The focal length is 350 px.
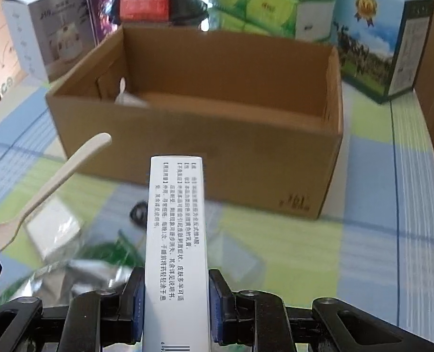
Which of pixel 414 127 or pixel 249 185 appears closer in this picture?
pixel 249 185

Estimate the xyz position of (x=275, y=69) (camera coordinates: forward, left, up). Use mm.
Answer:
(516, -90, 162)

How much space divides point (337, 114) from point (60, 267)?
31.8cm

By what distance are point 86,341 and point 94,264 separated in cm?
27.7

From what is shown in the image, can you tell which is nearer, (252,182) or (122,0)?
(252,182)

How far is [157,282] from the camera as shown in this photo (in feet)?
0.406

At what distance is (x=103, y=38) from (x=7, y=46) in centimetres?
77.1

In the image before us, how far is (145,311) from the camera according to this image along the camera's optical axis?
0.117m

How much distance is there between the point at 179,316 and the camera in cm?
11.7

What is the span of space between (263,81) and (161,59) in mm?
168

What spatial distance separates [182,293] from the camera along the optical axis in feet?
0.400

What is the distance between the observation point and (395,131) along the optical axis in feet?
1.780

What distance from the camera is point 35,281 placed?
0.289 meters

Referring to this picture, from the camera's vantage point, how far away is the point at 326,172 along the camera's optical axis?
35.9 centimetres

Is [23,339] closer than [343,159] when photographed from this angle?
Yes

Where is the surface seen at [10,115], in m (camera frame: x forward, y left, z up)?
(0.575, 0.381, 0.118)

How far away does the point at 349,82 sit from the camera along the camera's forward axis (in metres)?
0.633
